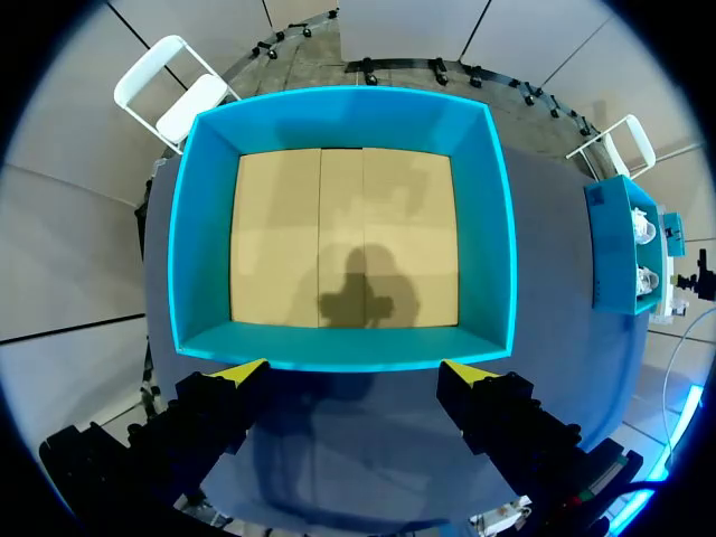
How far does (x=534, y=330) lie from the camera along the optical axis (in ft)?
1.135

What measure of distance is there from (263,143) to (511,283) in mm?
386

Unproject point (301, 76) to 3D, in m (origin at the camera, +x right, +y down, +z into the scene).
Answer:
(-0.350, -1.284, 1.109)

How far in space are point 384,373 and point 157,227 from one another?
1.651 ft

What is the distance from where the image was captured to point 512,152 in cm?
34.6

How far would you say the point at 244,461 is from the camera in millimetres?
343

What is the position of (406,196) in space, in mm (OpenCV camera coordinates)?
(77, -118, 339)

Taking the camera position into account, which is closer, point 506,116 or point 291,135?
point 291,135

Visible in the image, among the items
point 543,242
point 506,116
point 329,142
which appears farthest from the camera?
point 506,116

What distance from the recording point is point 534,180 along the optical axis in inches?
13.63

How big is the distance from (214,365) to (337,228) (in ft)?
1.042

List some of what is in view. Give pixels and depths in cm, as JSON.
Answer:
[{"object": "empty box", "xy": [203, 257], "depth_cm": 26.5}]

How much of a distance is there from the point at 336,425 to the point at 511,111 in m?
2.026

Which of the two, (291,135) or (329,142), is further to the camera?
(329,142)

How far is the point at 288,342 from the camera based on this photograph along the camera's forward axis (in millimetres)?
262

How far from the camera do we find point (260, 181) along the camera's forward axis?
338mm

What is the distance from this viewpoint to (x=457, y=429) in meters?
0.346

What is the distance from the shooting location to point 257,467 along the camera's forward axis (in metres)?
0.342
